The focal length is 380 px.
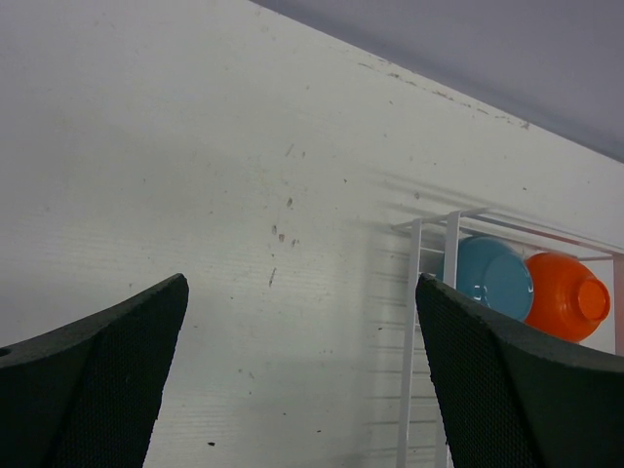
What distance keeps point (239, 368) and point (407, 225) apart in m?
0.224

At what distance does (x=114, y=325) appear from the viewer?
98 mm

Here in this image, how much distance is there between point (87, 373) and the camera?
8.6 centimetres

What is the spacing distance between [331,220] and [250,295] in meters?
0.117

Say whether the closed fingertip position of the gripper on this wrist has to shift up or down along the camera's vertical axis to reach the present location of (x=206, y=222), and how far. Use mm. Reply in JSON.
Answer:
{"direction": "up", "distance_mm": 38}

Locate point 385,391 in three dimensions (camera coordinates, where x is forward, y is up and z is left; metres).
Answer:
(0.412, -0.168, -0.073)

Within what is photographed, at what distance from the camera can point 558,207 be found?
1.853 feet

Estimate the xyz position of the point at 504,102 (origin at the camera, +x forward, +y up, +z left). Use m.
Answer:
(0.539, 0.192, -0.267)

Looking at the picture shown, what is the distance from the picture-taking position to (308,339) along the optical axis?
0.383 meters

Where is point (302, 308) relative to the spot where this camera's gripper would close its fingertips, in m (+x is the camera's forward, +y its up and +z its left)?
(0.236, -0.048, 0.007)

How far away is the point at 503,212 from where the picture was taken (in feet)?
1.684

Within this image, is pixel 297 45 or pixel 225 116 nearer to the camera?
pixel 225 116

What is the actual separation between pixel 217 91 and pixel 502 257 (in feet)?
1.085

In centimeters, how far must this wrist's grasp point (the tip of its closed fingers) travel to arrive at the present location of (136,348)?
6.0

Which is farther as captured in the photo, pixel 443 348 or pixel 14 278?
pixel 14 278

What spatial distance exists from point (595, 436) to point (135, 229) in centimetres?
34.0

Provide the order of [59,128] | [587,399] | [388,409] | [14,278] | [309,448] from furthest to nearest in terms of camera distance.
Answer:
[388,409]
[309,448]
[59,128]
[14,278]
[587,399]

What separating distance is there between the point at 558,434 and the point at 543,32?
480 mm

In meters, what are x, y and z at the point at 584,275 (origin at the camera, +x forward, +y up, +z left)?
(0.418, -0.043, -0.296)

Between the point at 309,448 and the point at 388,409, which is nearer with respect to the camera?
the point at 309,448

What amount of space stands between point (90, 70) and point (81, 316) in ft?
0.692

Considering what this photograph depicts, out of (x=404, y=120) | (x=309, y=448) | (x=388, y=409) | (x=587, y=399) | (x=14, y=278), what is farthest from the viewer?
(x=404, y=120)

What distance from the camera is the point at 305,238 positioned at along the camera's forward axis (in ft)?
1.294

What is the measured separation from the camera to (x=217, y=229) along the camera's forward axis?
1.176 ft

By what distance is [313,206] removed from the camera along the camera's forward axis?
1.318ft

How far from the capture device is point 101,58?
333 mm

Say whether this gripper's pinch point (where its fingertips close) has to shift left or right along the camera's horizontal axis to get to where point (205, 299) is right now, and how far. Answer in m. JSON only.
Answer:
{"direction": "left", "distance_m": 0.095}
